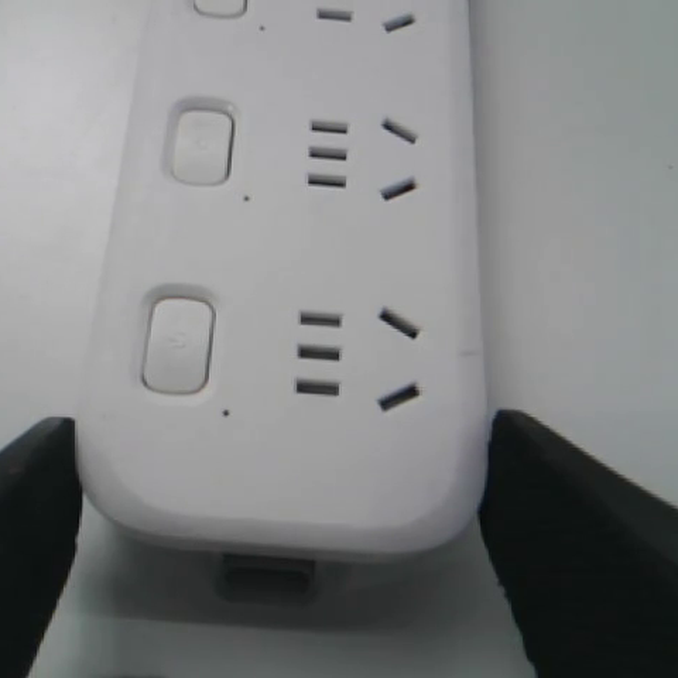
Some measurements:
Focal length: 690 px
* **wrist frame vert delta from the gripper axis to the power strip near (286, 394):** Up: 0.9 inches.
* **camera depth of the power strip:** 4.1 inches.
